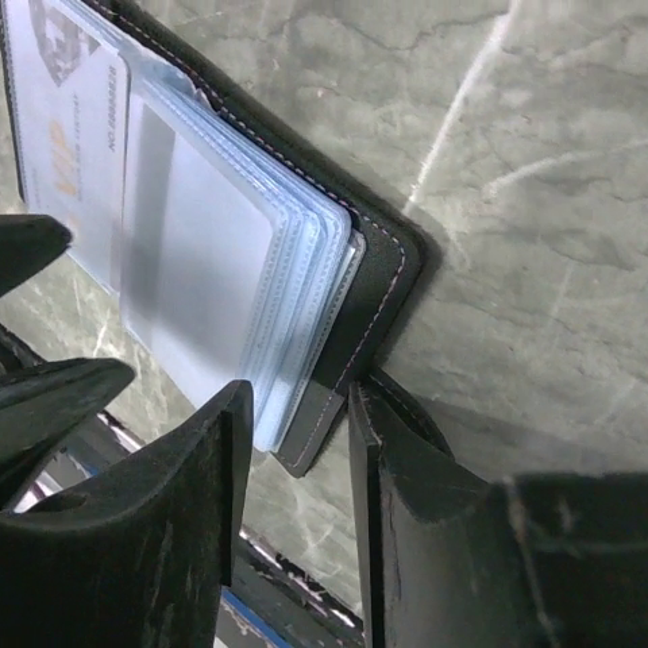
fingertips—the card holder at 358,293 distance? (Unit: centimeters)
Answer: 3.4
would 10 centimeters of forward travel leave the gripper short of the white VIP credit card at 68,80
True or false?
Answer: False
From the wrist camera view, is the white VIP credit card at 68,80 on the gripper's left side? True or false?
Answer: True
